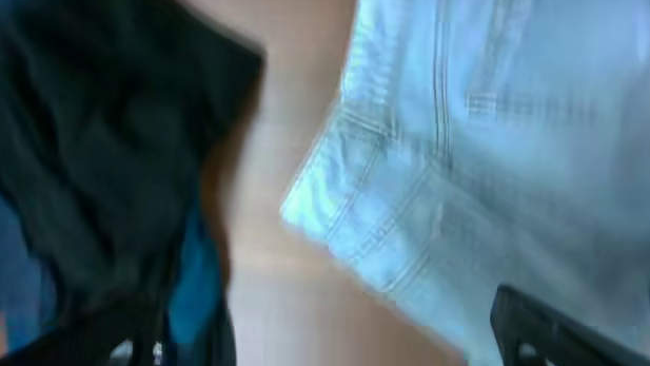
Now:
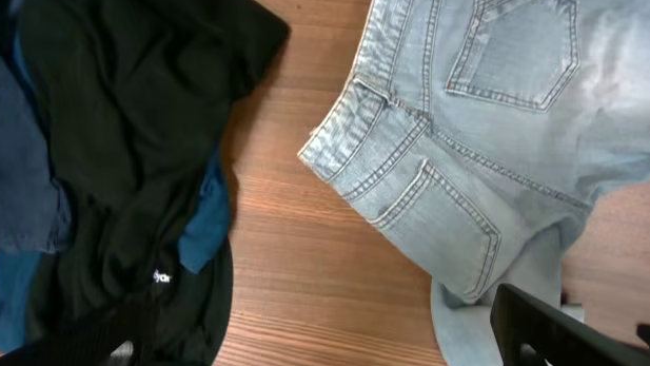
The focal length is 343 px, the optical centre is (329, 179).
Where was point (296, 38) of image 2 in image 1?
[274, 63]
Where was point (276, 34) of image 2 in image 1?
[247, 68]
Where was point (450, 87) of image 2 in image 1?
[473, 104]
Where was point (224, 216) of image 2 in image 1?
[214, 280]
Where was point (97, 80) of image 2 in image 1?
[38, 154]
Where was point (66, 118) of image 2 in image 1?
[26, 192]
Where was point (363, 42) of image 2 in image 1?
[351, 61]
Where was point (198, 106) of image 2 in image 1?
[158, 166]
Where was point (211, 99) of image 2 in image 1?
[171, 157]
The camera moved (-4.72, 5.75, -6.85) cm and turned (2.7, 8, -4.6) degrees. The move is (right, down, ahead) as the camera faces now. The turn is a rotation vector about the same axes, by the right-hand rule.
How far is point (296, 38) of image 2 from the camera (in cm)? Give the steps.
Same point in image 1: (274, 63)
Lens distortion: small
Without the rotation = (274, 63) rotated by (-2.7, -8, 4.6) degrees = (234, 71)
Parallax in x = 234 - 296 = -62 px
Pixels from centre = 234 - 329 = -95 px
Depth = (focal length * move right - pixels from centre * move ahead) / parallax = (343 * (-4.72) - (-95) * (-6.85)) / (-62) = (-1618.96 - 650.75) / (-62) = -2269.71 / (-62) = 36.6 cm
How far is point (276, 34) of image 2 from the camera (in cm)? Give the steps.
Same point in image 1: (247, 68)
Lens distortion: small
Without the rotation = (247, 68) rotated by (-2.7, -8, 4.6) degrees = (205, 73)
Parallax in x = 205 - 276 = -71 px
Pixels from centre = 205 - 329 = -124 px
Depth = (focal length * move right - pixels from centre * move ahead) / parallax = (343 * (-4.72) - (-124) * (-6.85)) / (-71) = (-1618.96 - 849.4) / (-71) = -2468.36 / (-71) = 34.8 cm
